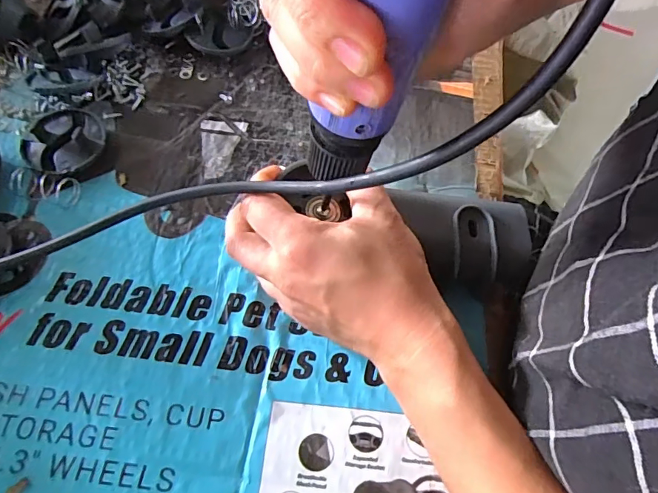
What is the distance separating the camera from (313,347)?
0.28m

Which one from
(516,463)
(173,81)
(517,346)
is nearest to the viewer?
(516,463)

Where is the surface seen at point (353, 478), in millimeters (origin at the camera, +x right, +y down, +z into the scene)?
(13, 126, 244)

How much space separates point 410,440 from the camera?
254mm

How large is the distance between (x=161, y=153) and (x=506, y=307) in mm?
270

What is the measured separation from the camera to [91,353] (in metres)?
0.27

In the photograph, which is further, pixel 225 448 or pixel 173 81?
pixel 173 81

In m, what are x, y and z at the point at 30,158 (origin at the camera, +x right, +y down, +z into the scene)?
(-0.212, -0.063, 0.320)

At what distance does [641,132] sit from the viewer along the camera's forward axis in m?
0.20

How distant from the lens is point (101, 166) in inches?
12.99

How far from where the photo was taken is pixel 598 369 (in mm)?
150

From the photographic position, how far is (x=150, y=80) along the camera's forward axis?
0.37 meters

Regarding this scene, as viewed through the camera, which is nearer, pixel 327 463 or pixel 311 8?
pixel 311 8

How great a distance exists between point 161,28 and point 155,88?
0.188ft

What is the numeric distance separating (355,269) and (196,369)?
121 millimetres

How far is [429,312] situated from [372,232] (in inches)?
1.95

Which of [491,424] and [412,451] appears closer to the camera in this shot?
[491,424]

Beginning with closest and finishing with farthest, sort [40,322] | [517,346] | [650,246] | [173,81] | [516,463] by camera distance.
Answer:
[650,246] < [516,463] < [517,346] < [40,322] < [173,81]

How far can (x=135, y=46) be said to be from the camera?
1.263ft

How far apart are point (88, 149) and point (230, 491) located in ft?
0.81

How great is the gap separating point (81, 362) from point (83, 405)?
25mm

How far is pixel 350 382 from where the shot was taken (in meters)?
0.27

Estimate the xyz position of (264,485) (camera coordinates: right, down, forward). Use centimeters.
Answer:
(-3.5, 13.0, 24.4)
